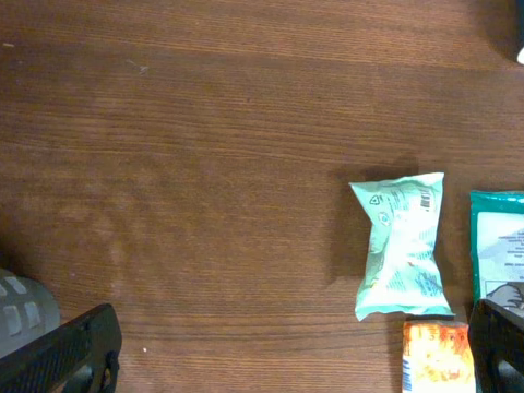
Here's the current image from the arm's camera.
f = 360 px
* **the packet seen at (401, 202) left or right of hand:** right
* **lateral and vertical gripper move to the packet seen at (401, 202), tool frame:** 87 mm to the right; 61 mm down
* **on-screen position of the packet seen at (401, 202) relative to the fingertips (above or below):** above
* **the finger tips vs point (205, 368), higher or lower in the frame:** higher
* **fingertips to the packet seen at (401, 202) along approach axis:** 191 mm
